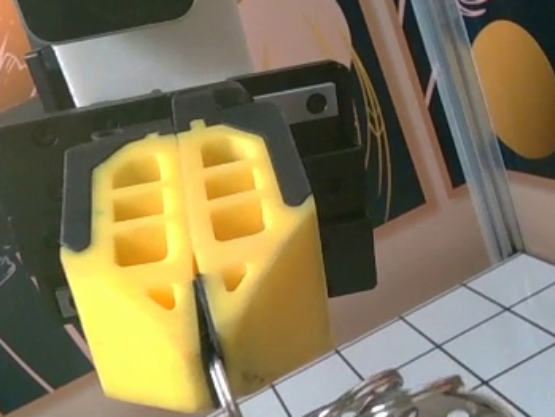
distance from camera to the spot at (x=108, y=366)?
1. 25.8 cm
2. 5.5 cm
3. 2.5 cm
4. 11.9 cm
4.
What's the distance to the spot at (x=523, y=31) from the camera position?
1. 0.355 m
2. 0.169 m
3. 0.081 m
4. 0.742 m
4.
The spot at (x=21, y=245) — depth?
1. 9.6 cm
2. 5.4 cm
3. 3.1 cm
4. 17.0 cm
4.
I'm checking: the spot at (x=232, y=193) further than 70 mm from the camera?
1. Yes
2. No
1.
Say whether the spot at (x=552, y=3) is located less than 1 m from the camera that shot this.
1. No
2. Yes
2.
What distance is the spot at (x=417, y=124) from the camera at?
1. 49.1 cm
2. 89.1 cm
2.
